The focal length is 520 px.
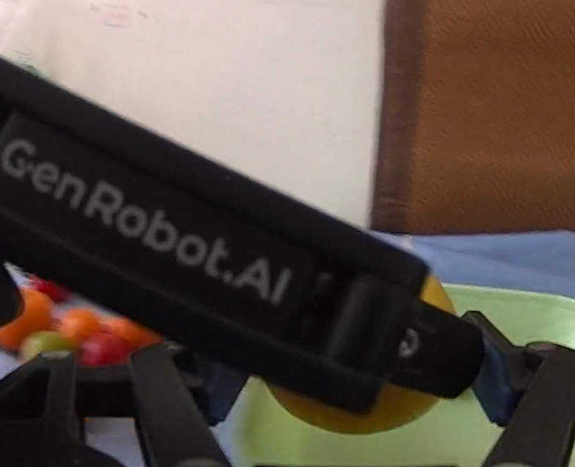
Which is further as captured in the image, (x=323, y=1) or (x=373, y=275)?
(x=323, y=1)

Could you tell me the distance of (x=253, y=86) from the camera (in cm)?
51.2

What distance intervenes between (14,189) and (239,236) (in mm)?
28

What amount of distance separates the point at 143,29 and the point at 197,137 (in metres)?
0.139

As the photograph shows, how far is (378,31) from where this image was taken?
0.449 meters

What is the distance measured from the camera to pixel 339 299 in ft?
0.227

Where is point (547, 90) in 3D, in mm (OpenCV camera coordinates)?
(214, -118, 390)

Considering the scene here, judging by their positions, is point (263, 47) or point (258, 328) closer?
point (258, 328)

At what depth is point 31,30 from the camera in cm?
58.7

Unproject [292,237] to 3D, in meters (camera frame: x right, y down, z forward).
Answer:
(0.001, 0.001, 0.065)

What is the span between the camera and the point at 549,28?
1.211 feet

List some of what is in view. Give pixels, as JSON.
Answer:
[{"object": "fruit", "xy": [361, 419]}]

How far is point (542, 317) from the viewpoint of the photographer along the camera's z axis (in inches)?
10.59

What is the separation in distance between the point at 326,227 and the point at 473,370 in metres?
0.064

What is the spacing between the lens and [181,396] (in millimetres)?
80

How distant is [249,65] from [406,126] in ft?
0.561

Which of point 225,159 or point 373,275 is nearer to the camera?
point 373,275

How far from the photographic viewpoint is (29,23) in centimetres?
58.2
